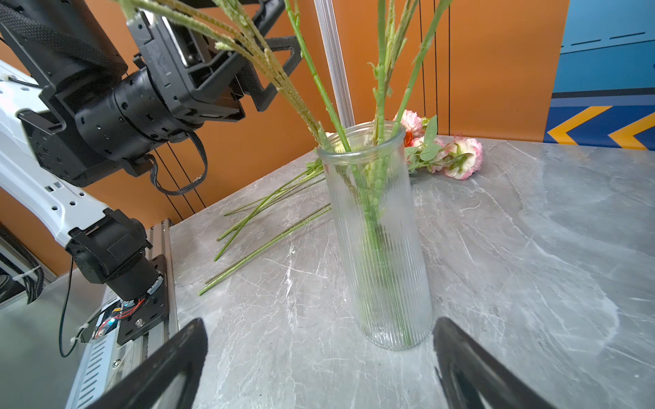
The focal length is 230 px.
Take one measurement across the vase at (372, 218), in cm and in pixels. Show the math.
Physical size: about 20.8 cm
Endpoints: (359, 124), (392, 349)
Size in pixels = sqrt((392 - 359)^2 + (349 - 124)^2) = 227 px
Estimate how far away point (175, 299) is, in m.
0.395
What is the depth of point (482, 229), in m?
0.328
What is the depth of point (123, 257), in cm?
35.7
